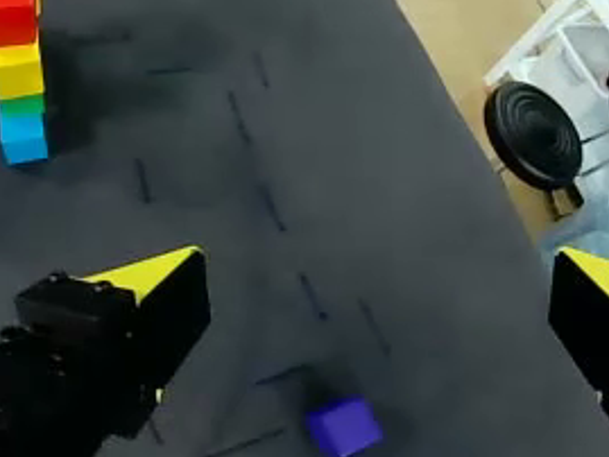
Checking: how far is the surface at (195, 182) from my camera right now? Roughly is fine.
About 32 centimeters.
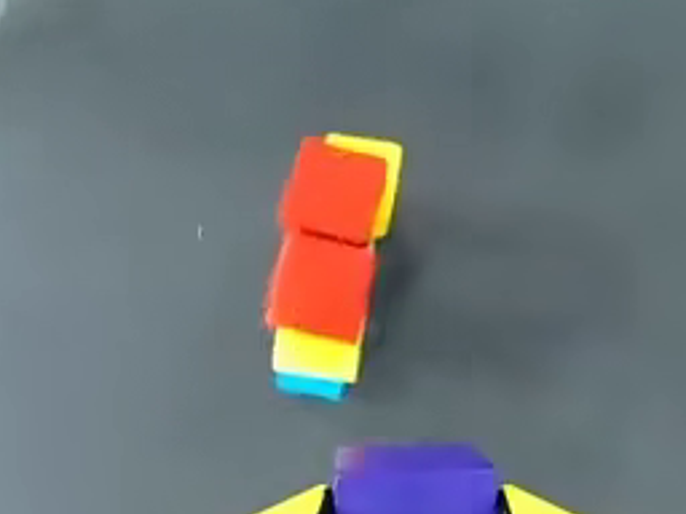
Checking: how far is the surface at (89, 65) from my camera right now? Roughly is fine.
About 33 centimeters.
